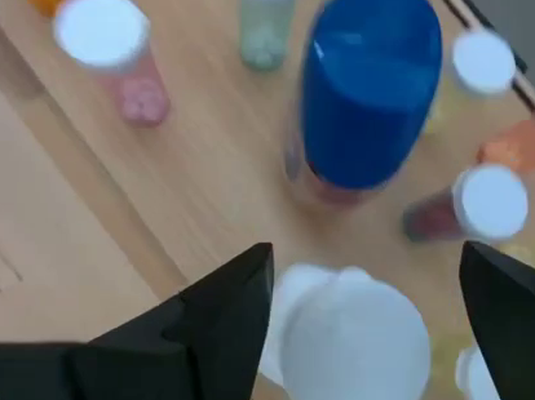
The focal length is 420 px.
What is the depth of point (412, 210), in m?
0.200
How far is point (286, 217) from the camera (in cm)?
19.1
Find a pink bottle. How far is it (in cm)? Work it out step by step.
Pixel: (101, 25)
Edge pixels: (97, 74), (149, 27)
Apparent size = sqrt((149 - 97)^2 + (74 - 27)^2) = 70 px
True size: about 2.2 cm
Depth = focal length * true size / apparent size = 420 * 2.2 / 70 = 13.2 cm
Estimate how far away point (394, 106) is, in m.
0.112
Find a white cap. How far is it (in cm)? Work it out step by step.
Pixel: (489, 189)
Edge pixels: (454, 202), (527, 202)
Apparent size = 527 - 454 = 73 px
True size: about 2.6 cm
Depth = focal length * true size / apparent size = 420 * 2.6 / 73 = 15.0 cm
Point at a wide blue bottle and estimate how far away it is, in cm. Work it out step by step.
Pixel: (374, 44)
Edge pixels: (303, 80), (430, 105)
Apparent size = sqrt((430 - 303)^2 + (105 - 80)^2) = 129 px
True size: about 3.7 cm
Depth = focal length * true size / apparent size = 420 * 3.7 / 129 = 12.0 cm
